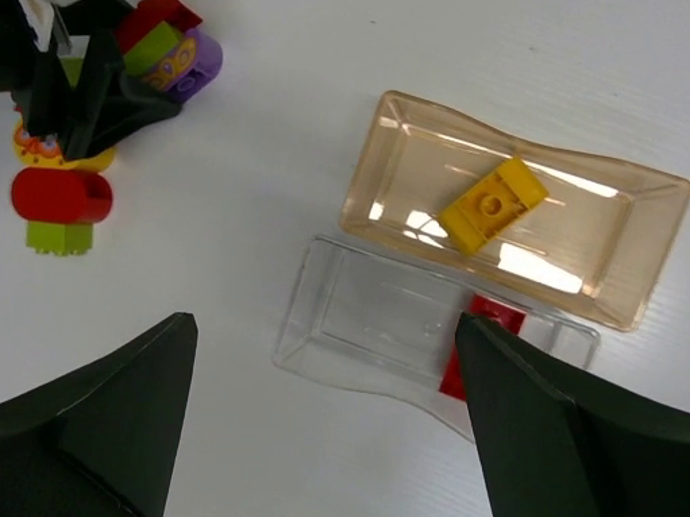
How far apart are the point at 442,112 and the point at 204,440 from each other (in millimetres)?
283

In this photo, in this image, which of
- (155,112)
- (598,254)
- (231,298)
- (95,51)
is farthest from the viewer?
(231,298)

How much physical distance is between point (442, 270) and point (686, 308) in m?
0.14

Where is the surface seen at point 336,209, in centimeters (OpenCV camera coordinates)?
(-0.6, -3.3, 35.6)

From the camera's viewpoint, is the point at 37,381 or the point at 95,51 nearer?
the point at 95,51

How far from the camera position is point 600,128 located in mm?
320

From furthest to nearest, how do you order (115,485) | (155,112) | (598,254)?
(155,112) → (598,254) → (115,485)

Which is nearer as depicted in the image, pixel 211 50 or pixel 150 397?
pixel 150 397

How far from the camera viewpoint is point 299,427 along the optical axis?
14.59 inches

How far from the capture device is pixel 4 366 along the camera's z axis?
0.42 m

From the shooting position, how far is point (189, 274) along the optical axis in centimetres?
38.0

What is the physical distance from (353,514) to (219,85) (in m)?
0.31

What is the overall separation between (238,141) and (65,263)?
0.550 ft

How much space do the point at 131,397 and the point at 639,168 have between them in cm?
26.2

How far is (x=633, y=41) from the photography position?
0.31m

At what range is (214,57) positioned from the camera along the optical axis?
1.172 feet

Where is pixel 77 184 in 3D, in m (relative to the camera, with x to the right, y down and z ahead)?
(-0.184, -0.051, 0.359)

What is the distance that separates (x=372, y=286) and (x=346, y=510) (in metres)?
0.16

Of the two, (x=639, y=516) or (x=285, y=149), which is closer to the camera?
(x=639, y=516)

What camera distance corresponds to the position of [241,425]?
0.38 metres

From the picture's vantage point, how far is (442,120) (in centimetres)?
33.8

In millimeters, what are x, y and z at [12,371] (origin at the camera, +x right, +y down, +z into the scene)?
(-265, 91, 417)

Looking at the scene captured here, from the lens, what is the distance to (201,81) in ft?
1.19
